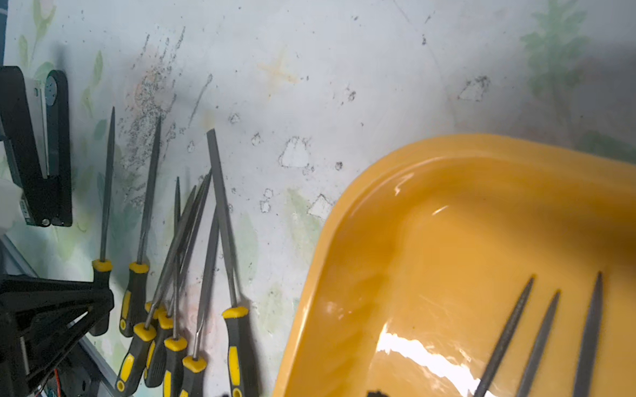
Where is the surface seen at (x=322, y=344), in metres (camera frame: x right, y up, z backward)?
(0.001, -0.059, -0.158)

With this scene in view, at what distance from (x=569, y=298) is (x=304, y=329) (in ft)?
0.346

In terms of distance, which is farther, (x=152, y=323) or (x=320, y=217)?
(x=152, y=323)

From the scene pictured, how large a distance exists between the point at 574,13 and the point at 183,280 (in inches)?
10.80

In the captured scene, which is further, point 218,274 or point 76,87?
point 76,87

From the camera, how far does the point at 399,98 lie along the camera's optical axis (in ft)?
0.619

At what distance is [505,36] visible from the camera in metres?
0.165

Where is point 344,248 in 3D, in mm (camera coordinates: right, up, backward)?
(10, -19, -146)

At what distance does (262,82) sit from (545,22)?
0.148 metres

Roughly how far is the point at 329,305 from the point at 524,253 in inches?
3.30

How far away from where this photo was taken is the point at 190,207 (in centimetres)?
26.7

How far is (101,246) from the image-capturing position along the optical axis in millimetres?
328

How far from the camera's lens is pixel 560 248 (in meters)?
0.154

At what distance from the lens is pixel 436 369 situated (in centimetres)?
17.9

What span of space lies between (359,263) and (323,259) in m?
0.034

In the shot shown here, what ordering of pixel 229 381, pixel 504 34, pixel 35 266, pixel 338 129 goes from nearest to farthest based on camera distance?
pixel 504 34, pixel 338 129, pixel 229 381, pixel 35 266

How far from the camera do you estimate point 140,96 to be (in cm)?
29.9

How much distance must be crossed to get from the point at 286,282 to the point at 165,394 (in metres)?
0.141

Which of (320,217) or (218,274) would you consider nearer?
(320,217)

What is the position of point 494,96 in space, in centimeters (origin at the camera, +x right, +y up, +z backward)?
(7.7, 4.2, -16.8)

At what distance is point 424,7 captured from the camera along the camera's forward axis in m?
0.182

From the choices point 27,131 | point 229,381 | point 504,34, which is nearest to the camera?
point 504,34

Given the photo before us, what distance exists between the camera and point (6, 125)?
12.61 inches
